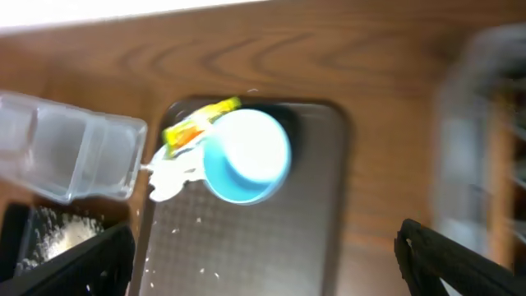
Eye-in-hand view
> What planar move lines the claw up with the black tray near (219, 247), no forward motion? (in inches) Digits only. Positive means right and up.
-2.3, -8.6
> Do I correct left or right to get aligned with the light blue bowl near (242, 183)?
left
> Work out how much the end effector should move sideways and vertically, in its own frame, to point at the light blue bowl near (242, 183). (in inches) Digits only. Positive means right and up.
-1.1, -5.2
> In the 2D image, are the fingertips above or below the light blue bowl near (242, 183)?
below
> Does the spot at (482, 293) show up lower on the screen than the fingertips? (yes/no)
yes
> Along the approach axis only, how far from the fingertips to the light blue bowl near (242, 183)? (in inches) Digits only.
9.8
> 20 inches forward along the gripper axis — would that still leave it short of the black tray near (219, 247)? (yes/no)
no
